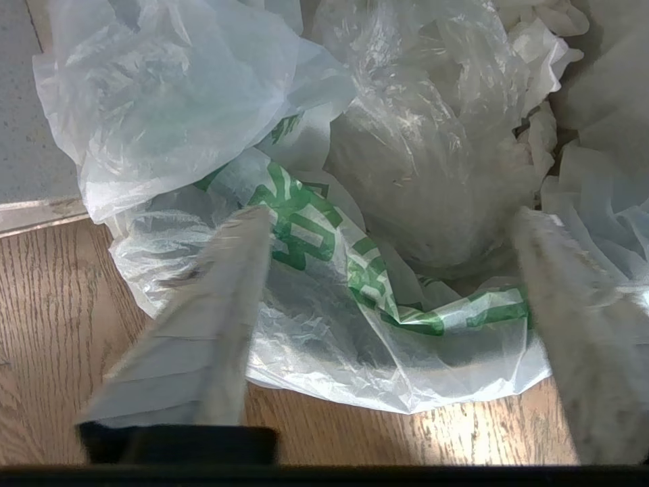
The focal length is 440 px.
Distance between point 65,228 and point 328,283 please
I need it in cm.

approx. 44.0 centimetres

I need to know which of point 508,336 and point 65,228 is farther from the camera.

point 65,228

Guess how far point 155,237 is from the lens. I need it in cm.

approx. 12.2 centimetres

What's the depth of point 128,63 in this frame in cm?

approx. 11.0 centimetres

